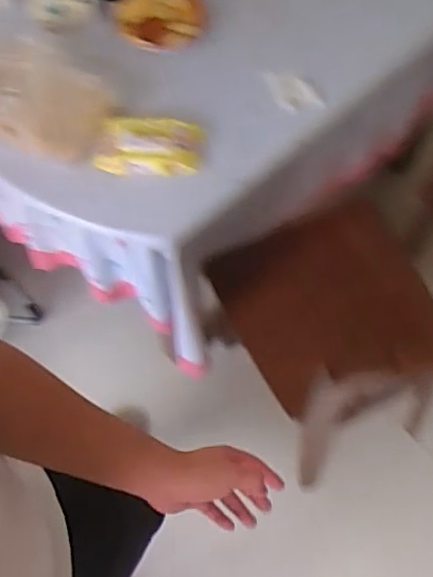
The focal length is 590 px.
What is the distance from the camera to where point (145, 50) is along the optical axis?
3.669ft

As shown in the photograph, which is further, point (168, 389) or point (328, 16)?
point (168, 389)

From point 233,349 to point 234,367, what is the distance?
0.188ft

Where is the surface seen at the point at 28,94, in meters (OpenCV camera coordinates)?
(-0.330, -0.340, 1.037)

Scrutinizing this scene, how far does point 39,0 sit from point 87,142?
32.2cm

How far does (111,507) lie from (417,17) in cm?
136.6

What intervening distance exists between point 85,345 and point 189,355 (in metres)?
0.529

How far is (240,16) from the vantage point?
55.64 inches

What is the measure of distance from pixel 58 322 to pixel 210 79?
2.816 ft

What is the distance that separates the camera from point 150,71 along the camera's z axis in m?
1.115

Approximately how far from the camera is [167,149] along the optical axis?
1011 millimetres

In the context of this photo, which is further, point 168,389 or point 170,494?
point 168,389

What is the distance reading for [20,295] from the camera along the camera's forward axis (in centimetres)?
164.7

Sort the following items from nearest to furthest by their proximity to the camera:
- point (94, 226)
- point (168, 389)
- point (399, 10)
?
point (94, 226) → point (399, 10) → point (168, 389)

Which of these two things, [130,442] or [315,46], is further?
[315,46]

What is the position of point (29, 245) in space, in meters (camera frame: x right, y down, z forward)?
(-0.363, -0.084, 1.157)

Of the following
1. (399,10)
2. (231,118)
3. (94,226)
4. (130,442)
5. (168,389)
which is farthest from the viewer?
(168,389)

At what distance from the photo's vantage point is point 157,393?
1.712 meters

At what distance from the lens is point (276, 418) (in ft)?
5.563

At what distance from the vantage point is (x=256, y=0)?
1403 mm

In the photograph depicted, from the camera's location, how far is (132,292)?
1.165m

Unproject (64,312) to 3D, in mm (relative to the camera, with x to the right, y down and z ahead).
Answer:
(-420, 65, 1646)
